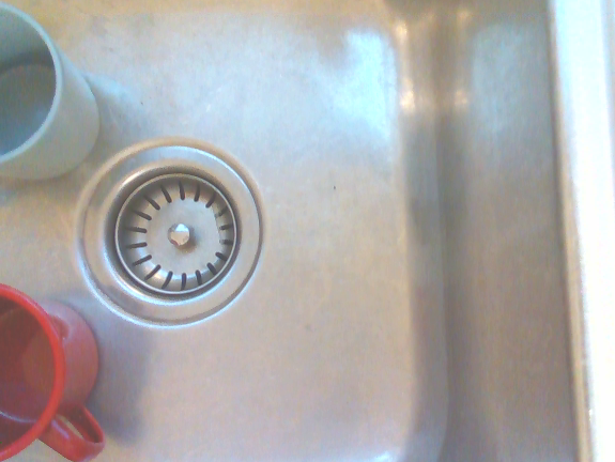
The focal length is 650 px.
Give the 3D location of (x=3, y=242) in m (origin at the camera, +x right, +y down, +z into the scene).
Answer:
(-0.189, 0.007, 0.411)

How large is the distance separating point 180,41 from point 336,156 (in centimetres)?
12.2

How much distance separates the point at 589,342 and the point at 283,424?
0.231 meters

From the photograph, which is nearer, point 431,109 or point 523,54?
point 523,54

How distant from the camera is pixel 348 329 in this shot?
0.394 metres

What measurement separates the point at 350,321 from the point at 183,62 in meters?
0.192

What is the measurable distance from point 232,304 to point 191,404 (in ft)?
0.211

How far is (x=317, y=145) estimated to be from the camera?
1.318ft

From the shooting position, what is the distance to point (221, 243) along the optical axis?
0.407 m

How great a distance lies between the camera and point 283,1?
40.6 centimetres

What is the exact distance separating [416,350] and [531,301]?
0.159 m

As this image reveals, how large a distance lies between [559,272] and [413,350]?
19.1 centimetres

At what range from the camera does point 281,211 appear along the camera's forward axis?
0.401 m

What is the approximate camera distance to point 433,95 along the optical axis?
0.379m

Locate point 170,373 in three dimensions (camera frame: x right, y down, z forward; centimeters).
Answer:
(-8.3, 8.7, 39.7)

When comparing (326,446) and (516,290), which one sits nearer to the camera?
(516,290)

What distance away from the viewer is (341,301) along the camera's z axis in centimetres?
39.5

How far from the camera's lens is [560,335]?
0.211 metres

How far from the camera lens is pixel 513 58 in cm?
24.4

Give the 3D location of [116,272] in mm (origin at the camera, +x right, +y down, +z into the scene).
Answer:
(-118, 25, 404)

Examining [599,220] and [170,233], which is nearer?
[599,220]
